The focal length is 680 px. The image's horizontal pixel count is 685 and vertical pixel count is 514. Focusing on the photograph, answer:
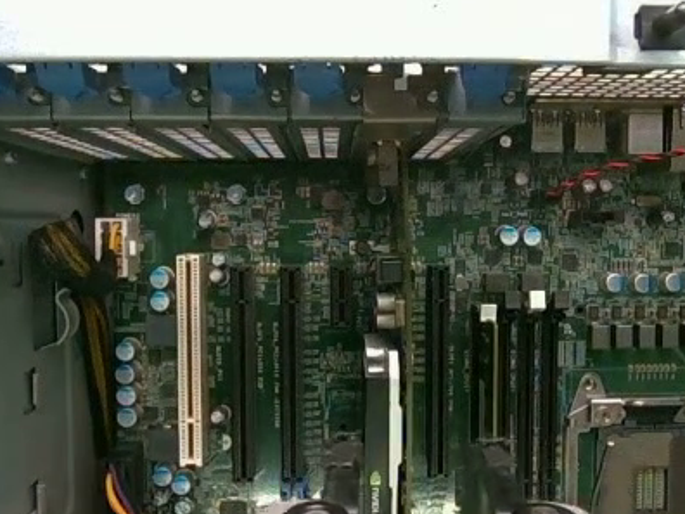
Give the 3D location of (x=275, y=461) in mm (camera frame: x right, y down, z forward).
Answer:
(-28, 87, 290)

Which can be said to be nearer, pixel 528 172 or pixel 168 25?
pixel 168 25

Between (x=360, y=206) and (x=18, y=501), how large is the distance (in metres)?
0.163

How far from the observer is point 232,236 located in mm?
287

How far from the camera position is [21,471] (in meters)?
0.224

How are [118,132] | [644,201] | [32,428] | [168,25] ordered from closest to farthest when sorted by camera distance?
[168,25], [118,132], [32,428], [644,201]

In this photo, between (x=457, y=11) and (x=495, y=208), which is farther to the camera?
(x=495, y=208)

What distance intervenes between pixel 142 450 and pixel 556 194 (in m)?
0.200

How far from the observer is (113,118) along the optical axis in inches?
7.03

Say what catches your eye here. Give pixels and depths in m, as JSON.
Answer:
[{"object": "motherboard", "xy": [327, 267], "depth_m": 0.288}]

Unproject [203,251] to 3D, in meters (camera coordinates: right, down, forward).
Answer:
(-0.058, -0.002, 0.287)

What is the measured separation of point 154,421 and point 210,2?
0.658 ft

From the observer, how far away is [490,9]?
13.7cm

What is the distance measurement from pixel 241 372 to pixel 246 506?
58 millimetres

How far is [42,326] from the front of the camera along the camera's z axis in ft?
0.779

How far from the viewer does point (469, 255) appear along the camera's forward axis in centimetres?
28.9

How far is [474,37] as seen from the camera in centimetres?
13.7

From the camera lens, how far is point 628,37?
0.138 meters
